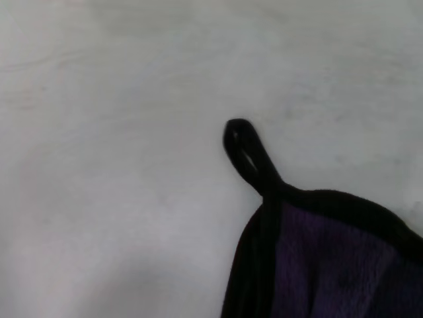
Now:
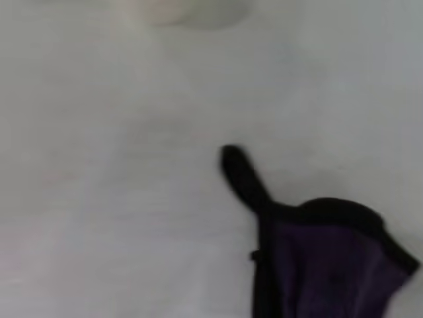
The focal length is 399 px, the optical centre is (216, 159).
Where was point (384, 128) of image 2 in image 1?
out of view
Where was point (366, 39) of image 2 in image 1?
out of view
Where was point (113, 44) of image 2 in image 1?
out of view
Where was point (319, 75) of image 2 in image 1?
out of view
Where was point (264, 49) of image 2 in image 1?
out of view
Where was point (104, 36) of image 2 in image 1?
out of view
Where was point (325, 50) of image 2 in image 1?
out of view
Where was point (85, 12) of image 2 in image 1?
out of view
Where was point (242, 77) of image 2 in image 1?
out of view
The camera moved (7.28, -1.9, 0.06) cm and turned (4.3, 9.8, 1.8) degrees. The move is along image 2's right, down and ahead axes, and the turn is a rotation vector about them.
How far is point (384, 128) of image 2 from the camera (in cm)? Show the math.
Same point in image 1: out of view, so can't triangulate
Estimated depth ~ 25.2 cm
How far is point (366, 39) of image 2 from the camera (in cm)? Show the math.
Same point in image 1: out of view, so can't triangulate
Estimated depth ~ 26.5 cm
